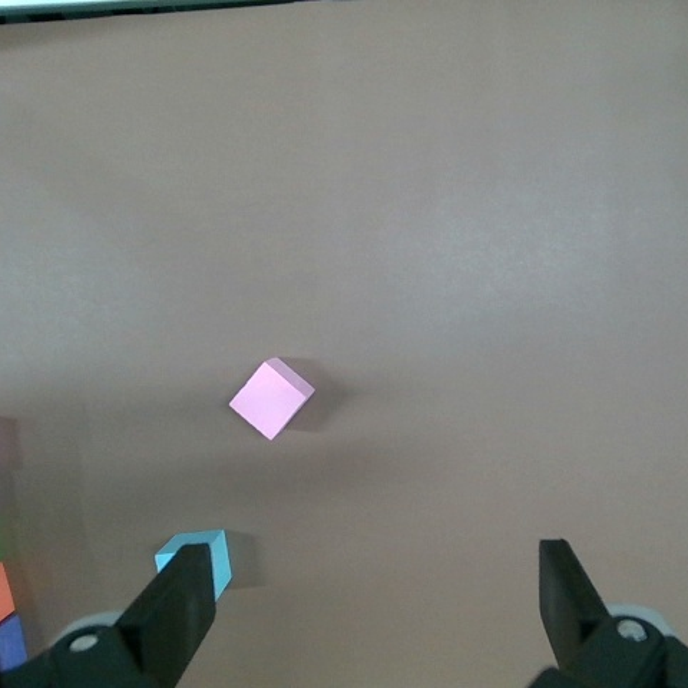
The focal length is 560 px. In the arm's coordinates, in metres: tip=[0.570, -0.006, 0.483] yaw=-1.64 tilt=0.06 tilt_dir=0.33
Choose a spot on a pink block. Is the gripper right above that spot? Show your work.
Pink block: at (275, 393)
Going straight down, the gripper lands at: (412, 373)
Gap right in the picture ≈ -0.142 m
Gap up in the picture ≈ -0.013 m
Picture right, in the arm's axes = (cos(yaw), sin(yaw)) = (cos(-1.64), sin(-1.64)) = (-0.069, -0.998)
Picture up, in the arm's axes = (-sin(yaw), cos(yaw)) = (0.998, -0.069)
Move = gap right × picture right + gap up × picture up = -0.142 × (-0.069, -0.998) + (-0.013) × (0.998, -0.069) = (-0.003, 0.143) m
Goal = tip + move = (0.570, -0.006) + (-0.003, 0.143) = (0.567, 0.137) m
Distance to move = √((-0.003)² + 0.143²) = 0.143 m
Lined up (within 0.02 m)? 0.143 ≥ 0.02, so no
